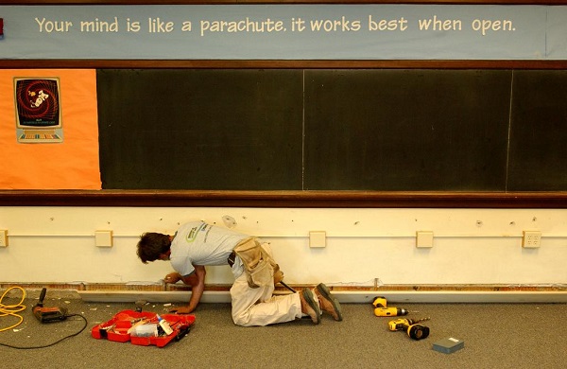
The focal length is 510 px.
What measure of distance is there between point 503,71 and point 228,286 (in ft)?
8.61

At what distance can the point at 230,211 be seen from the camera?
3893 millimetres

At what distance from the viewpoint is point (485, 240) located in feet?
12.8

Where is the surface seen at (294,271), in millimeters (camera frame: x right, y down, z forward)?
(84, 668, 3938)

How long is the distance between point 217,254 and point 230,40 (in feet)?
5.10

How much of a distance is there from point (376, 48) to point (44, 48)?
245 centimetres

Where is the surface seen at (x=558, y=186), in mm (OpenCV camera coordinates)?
(2088, 18, 3877)

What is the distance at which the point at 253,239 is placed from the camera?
3.60 meters

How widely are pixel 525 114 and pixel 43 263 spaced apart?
386 centimetres

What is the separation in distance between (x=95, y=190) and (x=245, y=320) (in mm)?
1521

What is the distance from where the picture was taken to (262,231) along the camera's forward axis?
12.8 feet

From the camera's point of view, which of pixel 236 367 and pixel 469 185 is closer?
pixel 236 367

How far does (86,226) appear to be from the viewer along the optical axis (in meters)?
3.93

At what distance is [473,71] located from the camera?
376 cm

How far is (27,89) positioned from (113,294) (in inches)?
65.8

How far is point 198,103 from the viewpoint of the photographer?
382cm

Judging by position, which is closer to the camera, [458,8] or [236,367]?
[236,367]

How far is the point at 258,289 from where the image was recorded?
141 inches

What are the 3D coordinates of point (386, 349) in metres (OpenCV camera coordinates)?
(0.63, 1.02, 3.15)

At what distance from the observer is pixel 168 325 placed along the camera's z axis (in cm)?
329

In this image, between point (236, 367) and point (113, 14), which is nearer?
point (236, 367)
